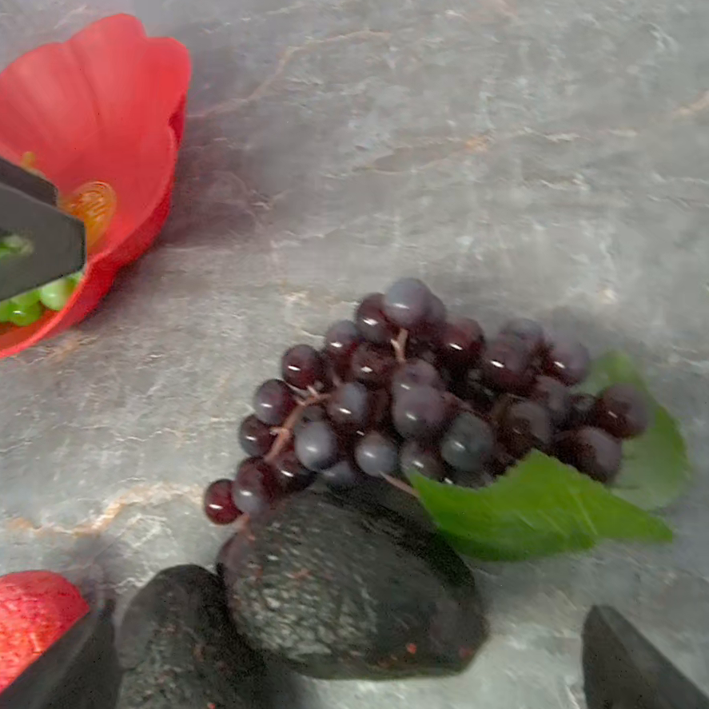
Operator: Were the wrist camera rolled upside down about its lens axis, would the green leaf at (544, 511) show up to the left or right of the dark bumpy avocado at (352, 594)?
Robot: left
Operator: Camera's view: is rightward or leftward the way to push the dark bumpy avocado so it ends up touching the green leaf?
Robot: rightward
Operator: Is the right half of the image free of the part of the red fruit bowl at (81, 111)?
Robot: yes
